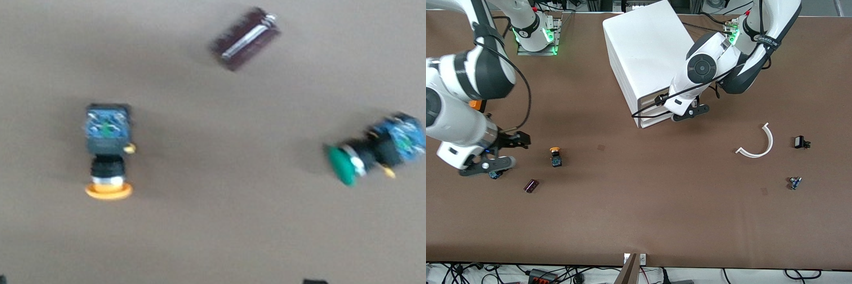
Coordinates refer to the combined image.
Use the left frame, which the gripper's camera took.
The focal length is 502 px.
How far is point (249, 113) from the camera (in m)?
0.443
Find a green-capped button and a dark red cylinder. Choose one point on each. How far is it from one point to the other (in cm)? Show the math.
Green-capped button: at (372, 151), depth ≈ 42.9 cm
Dark red cylinder: at (243, 40), depth ≈ 40.4 cm
Difference across the image ≈ 14.6 cm
Depth difference = 42.9 − 40.4 = 2.5 cm
Distance = √(difference across the image² + depth difference²) = √(14.6² + 2.5²) = 14.8 cm
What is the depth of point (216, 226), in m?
0.466
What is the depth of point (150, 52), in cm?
42.9
